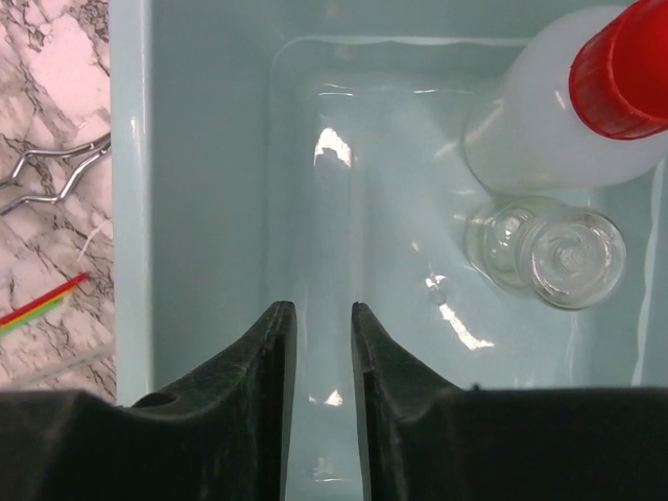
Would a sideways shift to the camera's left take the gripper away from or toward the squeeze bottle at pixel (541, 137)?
away from
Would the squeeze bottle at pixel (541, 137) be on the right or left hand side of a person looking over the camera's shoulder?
right
